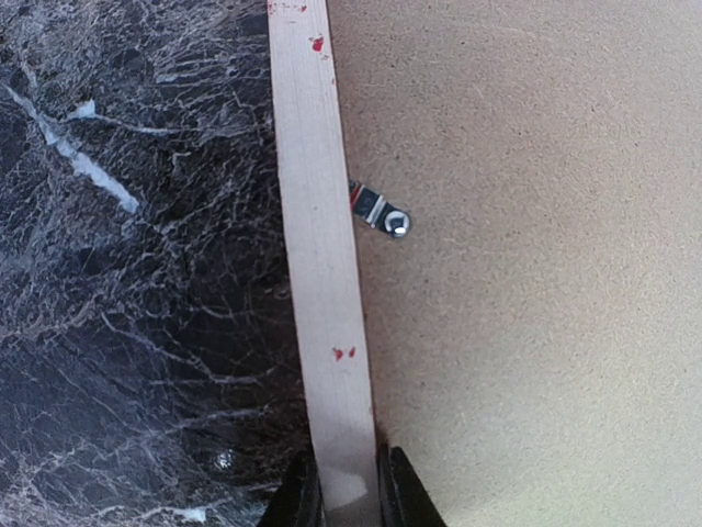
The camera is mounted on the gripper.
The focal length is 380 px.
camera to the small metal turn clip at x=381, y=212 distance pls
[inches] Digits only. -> 3.9
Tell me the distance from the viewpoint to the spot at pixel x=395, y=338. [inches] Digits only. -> 4.0
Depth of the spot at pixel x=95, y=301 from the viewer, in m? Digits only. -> 0.098
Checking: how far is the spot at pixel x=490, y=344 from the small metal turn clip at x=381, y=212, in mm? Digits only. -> 49
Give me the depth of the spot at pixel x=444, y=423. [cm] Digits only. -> 10.1
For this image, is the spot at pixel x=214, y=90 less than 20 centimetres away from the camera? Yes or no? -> Yes
